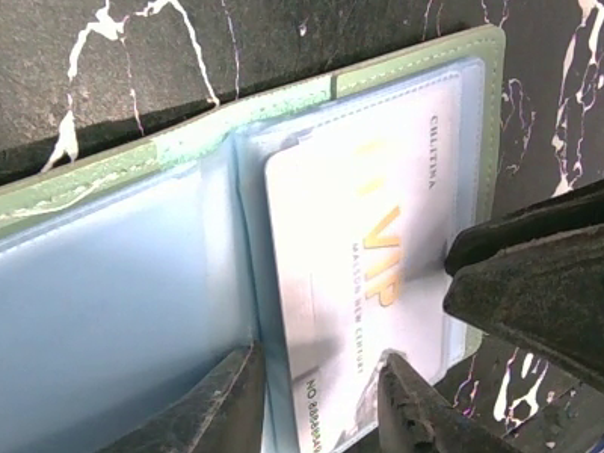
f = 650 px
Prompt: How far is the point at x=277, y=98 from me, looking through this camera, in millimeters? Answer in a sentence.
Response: Seen from the camera, the point at x=277, y=98 lies at a depth of 134 mm.

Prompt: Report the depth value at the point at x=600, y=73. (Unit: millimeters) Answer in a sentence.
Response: The range from the camera to the point at x=600, y=73 is 221 mm.

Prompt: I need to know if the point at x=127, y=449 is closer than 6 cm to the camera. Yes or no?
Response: No.

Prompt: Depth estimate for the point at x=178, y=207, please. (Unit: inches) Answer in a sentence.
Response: The z-distance from the camera to the point at x=178, y=207 is 4.9 in.

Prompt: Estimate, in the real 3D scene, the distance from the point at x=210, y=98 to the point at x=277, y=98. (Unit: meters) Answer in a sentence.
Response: The estimated distance from the point at x=277, y=98 to the point at x=210, y=98 is 0.015 m.

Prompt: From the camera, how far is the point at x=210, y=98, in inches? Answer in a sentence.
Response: The estimated depth of the point at x=210, y=98 from the camera is 4.9 in.

